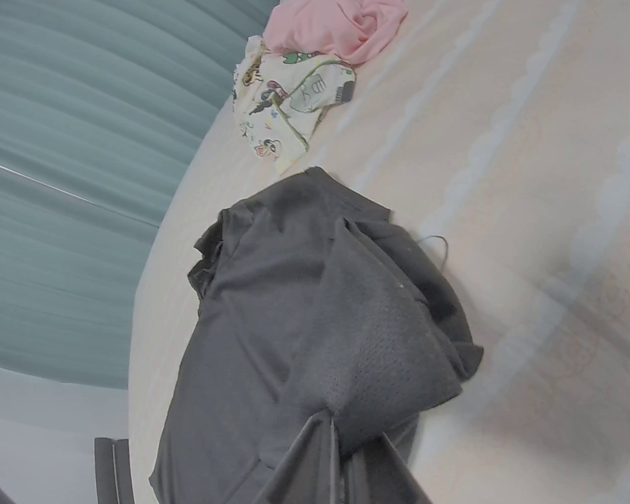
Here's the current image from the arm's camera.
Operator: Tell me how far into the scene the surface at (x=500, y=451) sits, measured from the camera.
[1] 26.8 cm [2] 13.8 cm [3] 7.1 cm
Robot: 3
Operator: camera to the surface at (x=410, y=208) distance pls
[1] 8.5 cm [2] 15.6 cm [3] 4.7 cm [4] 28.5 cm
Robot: 2
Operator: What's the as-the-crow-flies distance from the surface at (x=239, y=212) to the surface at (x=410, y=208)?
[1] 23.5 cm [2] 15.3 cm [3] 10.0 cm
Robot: 1
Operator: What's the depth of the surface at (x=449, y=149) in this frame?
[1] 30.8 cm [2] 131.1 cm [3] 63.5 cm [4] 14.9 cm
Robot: 4
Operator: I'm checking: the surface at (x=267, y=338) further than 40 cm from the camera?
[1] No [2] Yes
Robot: 1
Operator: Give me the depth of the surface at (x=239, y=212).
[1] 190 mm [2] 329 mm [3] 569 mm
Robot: 2
